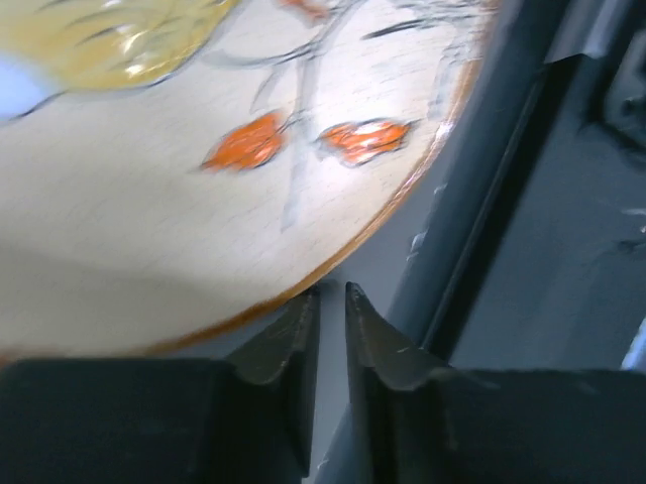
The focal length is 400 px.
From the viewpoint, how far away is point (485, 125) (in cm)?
16.7

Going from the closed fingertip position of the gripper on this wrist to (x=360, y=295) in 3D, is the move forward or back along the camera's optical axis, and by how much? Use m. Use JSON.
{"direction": "back", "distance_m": 0.018}

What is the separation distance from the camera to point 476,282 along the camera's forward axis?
178 mm

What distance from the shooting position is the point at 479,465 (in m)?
0.028

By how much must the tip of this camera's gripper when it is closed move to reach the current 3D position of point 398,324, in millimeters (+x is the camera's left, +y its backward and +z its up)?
(-30, -23, -17)

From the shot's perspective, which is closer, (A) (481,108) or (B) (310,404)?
(B) (310,404)

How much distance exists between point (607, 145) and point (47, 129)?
21.3 cm

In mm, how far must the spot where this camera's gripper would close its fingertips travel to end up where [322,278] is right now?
7

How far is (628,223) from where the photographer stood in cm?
19.1

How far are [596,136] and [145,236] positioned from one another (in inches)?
7.39

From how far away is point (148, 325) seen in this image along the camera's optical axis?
4.58 inches

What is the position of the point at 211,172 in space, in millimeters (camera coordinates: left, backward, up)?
(34, -114, 20)

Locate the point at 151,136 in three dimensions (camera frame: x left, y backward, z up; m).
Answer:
(0.049, -0.108, 0.029)

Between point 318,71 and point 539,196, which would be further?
point 539,196

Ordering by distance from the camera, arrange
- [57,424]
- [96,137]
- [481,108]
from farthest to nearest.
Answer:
[481,108]
[96,137]
[57,424]

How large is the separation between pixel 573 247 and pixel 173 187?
0.178 meters

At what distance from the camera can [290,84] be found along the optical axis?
0.377 feet

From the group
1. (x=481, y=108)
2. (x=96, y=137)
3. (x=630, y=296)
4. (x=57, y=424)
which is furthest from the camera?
(x=630, y=296)

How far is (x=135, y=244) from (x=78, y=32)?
56 millimetres

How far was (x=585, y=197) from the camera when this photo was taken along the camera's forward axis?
180 millimetres

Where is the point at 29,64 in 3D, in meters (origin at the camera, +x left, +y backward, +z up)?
(0.075, -0.098, 0.045)

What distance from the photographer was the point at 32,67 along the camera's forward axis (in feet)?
0.321

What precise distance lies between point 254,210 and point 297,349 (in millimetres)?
51

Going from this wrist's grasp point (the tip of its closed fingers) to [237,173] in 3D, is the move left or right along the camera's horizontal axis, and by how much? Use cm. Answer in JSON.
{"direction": "left", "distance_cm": 2.8}

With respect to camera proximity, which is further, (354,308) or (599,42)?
(599,42)

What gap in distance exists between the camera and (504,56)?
16.1 cm

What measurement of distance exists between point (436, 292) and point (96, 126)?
0.147 meters
